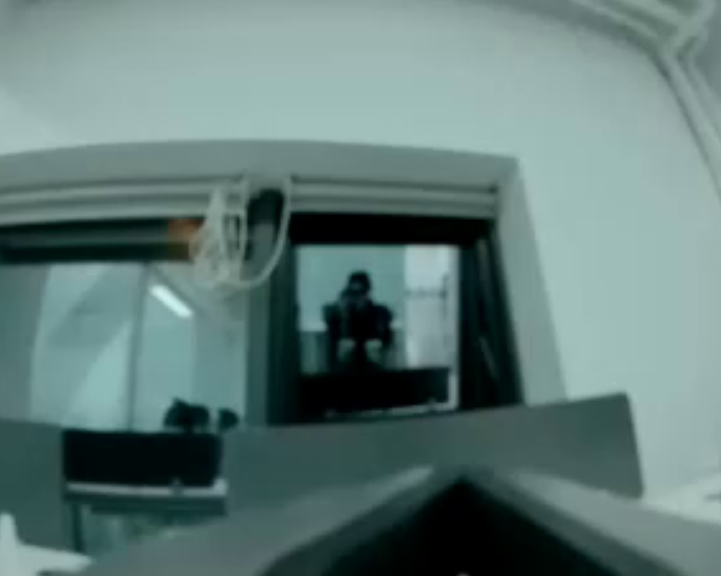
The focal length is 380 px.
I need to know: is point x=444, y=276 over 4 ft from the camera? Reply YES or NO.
YES
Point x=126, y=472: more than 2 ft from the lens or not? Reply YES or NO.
YES
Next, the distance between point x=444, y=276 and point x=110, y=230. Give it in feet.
4.3 ft
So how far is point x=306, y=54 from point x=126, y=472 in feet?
5.1 ft
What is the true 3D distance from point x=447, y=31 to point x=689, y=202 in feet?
3.9 ft
